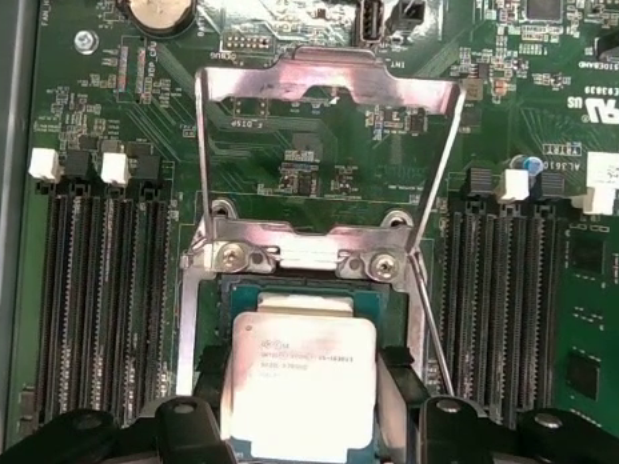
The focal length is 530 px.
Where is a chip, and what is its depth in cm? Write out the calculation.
Position in the image: (543, 4)
Opposite edges: (527, 3), (562, 3)
Size in the image = 562 − 527 = 35 px
Physical size ≈ 1.1 cm
Depth = focal length × physical size / size in the image = 530 × 1.1 / 35 = 16.7 cm
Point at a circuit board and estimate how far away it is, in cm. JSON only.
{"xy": [511, 30], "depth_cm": 16.9}
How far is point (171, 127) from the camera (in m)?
0.168
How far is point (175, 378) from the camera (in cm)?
16.3
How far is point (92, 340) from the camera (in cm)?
16.2
